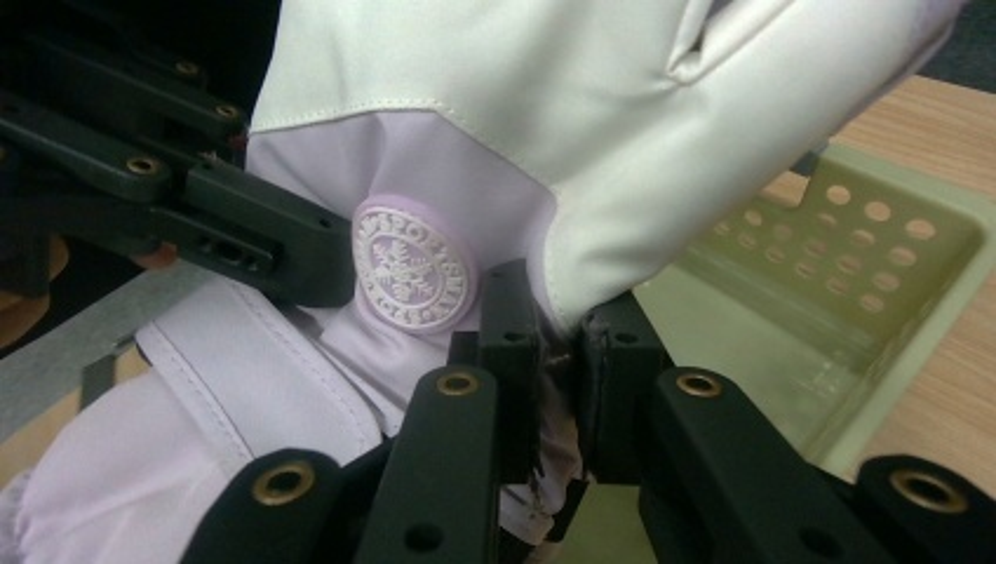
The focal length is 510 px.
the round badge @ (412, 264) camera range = 9.7 cm
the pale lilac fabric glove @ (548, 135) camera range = 8.6 cm
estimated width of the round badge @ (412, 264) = 2.8 cm
